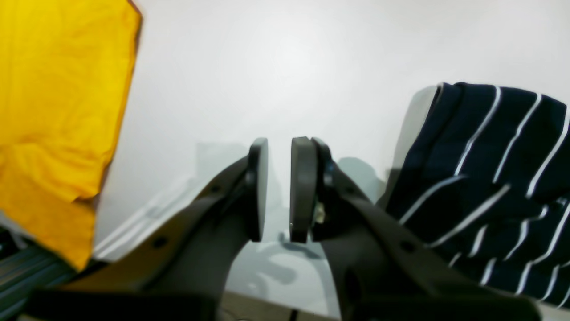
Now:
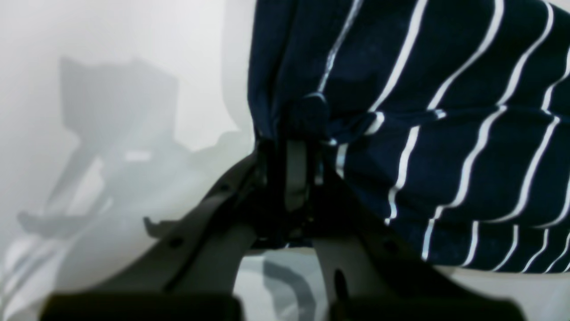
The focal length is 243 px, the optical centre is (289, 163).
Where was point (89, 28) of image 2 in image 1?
[245, 56]
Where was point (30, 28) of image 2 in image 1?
[221, 57]
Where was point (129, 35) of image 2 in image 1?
[262, 57]
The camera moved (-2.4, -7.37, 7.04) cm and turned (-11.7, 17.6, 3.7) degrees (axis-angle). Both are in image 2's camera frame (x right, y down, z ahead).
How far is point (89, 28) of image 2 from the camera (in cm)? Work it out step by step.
Match in image 1: (245, 56)
Lens distortion: small
Corrected for the turn = (245, 56) rotated by (11.7, -17.6, -3.7) degrees = (137, -23)
Disparity in y = -23 - 28 = -51 px
Pixels from centre = -23 - 163 = -186 px
Depth = (focal length × move down - pixels from centre × move ahead) / disparity = (243 × (-7.37) - (-186) × 7.04) / (-51) = (-1790.91 - (-1309.44)) / (-51) = -481.47 / (-51) = 9.4 cm
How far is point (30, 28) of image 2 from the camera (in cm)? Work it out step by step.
Match in image 1: (221, 57)
Lens distortion: too large to triangulate
Depth by eye ≈ 9.5 cm
